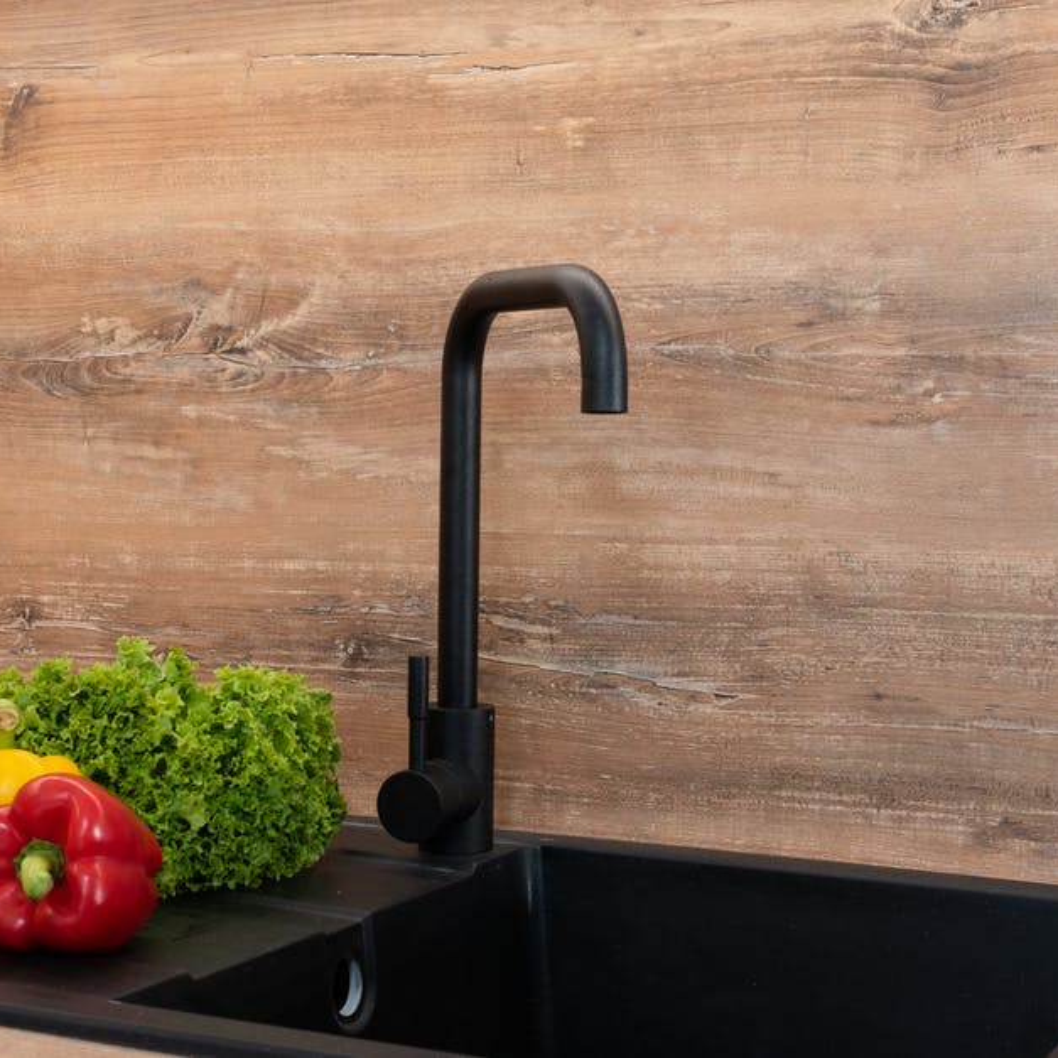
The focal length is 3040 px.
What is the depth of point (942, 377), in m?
1.53
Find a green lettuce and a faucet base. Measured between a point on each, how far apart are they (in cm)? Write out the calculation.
Green lettuce: pixel (166, 755), depth ≈ 145.3 cm
Faucet base: pixel (476, 766), depth ≈ 155.4 cm
Offset in the image plane ≈ 14.8 cm
Depth offset = 155.4 − 145.3 = 10.1 cm
Straight-line distance = √(offset in the image plane² + depth offset²) = √(14.8² + 10.1²) = 17.9 cm
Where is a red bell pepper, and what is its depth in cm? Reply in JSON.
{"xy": [58, 868], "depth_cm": 134.6}
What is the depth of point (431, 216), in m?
1.65
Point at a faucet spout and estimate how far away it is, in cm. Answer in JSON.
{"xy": [456, 712], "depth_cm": 155.4}
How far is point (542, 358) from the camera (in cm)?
161.6
